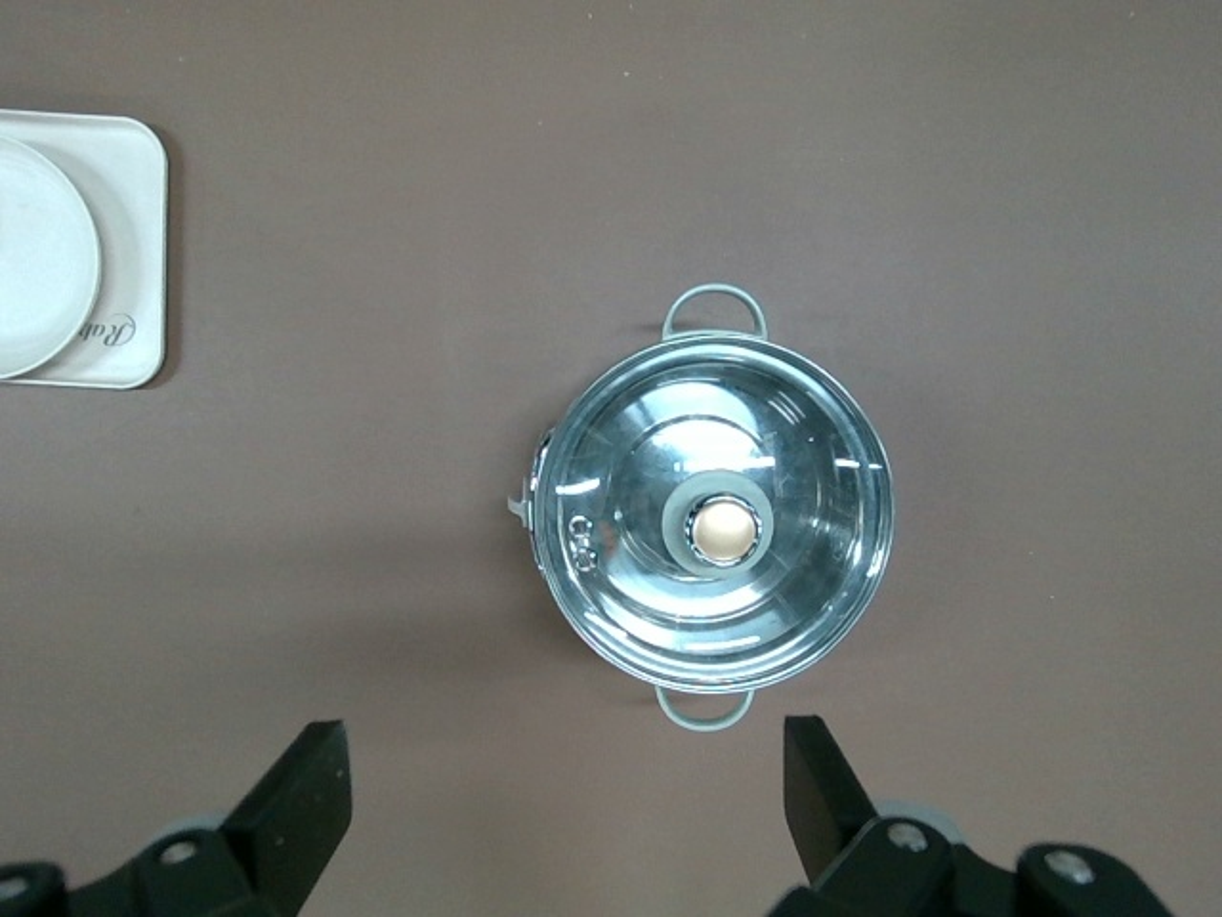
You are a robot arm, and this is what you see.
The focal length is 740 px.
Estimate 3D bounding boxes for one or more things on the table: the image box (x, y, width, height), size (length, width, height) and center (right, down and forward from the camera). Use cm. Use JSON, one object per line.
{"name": "silver pot", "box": [510, 285, 384, 445], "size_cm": [27.4, 25.3, 17.5], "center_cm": [7.9, 5.4, 53.7]}

